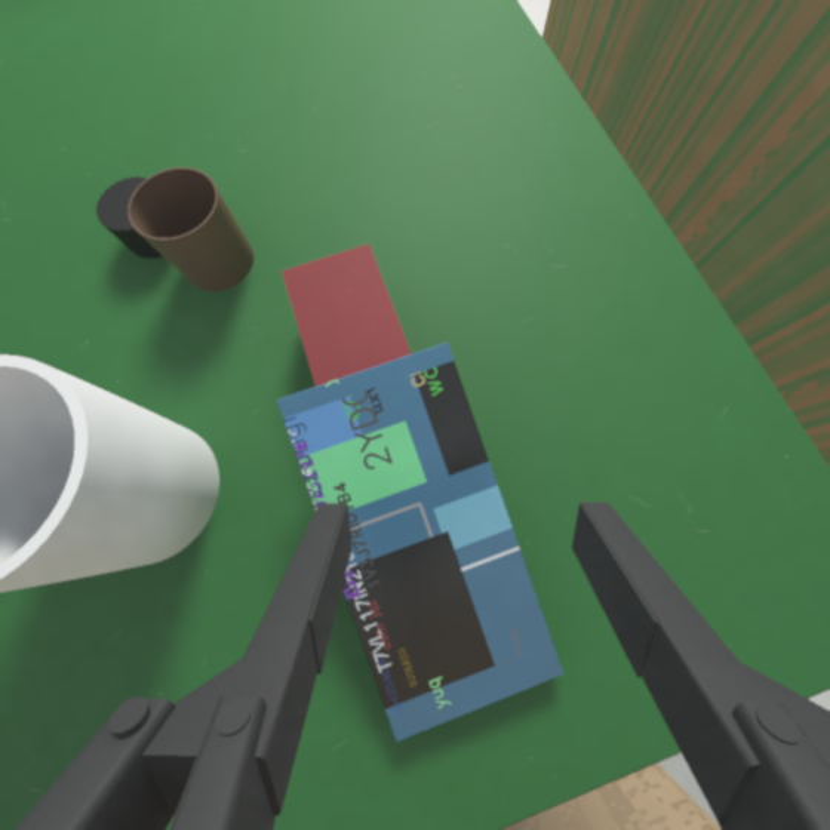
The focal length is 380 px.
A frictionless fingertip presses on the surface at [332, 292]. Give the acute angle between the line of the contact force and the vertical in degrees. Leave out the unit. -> 0
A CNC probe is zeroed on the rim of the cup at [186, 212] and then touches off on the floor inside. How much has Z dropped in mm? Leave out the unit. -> 45
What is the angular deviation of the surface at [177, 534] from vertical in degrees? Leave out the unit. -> 2
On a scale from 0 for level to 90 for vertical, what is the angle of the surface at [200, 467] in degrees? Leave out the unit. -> 88
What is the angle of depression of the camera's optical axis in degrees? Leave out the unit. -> 74
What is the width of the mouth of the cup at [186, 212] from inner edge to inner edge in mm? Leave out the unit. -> 47
